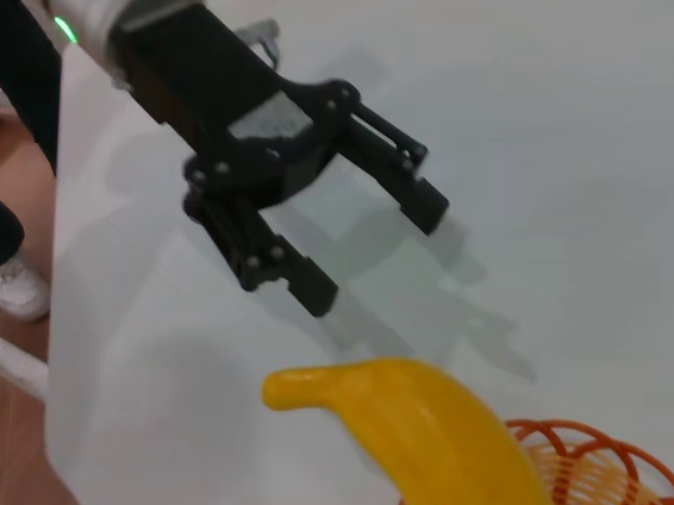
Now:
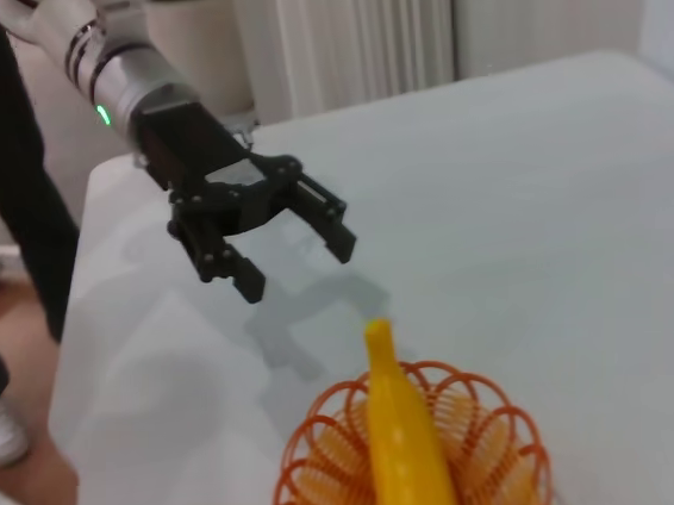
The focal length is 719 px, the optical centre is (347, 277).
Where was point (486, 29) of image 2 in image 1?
out of view
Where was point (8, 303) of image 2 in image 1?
[10, 144]
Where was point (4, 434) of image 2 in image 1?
[27, 290]
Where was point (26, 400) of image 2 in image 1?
[45, 253]
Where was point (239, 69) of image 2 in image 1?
out of view
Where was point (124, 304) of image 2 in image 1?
[117, 258]
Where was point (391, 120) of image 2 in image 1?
out of view
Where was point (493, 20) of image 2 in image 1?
out of view
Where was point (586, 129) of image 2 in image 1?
out of view
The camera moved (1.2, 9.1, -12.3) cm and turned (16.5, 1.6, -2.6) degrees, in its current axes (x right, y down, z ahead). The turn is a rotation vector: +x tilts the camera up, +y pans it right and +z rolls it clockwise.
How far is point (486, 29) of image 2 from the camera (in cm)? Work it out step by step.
Match in image 1: out of view, so can't triangulate
Depth by eye ≈ 132.7 cm
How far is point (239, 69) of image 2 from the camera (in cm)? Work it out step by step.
Match in image 1: out of view, so can't triangulate
Depth by eye ≈ 224.4 cm
